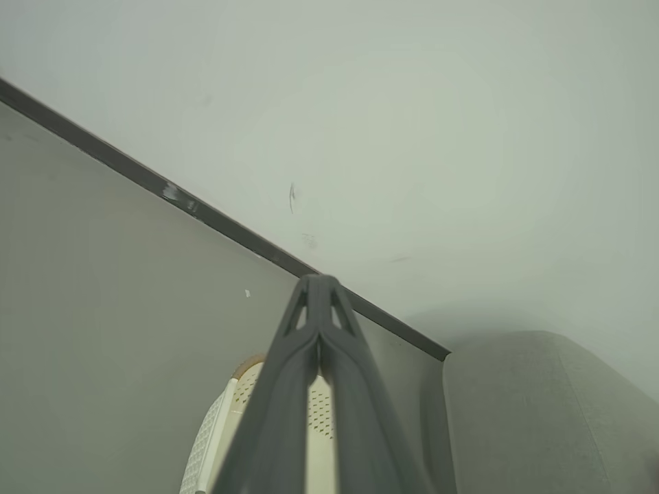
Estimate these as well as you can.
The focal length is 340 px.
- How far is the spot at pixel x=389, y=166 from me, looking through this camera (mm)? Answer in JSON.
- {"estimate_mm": 558}
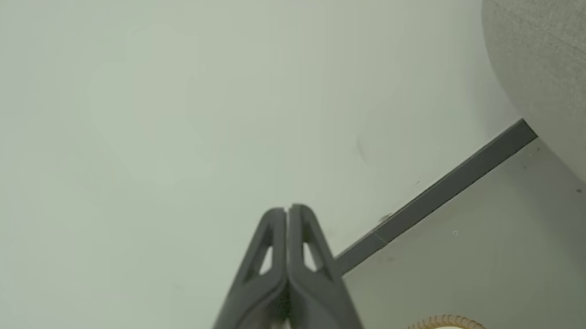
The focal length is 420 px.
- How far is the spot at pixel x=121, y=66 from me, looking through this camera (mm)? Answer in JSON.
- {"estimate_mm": 554}
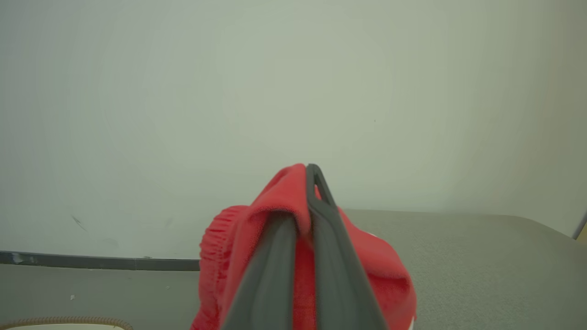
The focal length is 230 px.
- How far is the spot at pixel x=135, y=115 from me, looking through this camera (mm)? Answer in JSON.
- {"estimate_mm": 558}
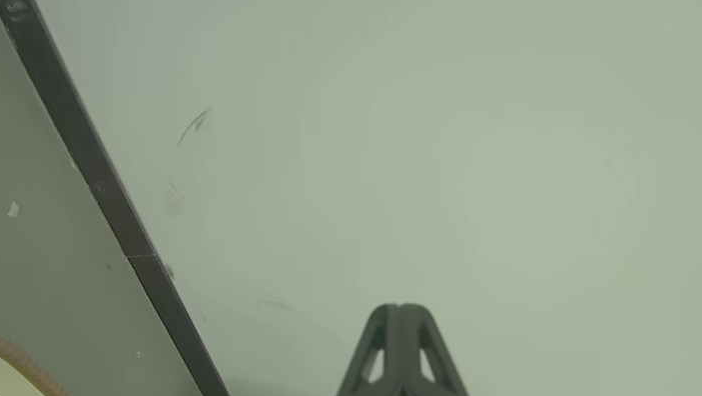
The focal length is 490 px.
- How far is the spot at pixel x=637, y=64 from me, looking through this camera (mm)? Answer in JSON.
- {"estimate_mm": 445}
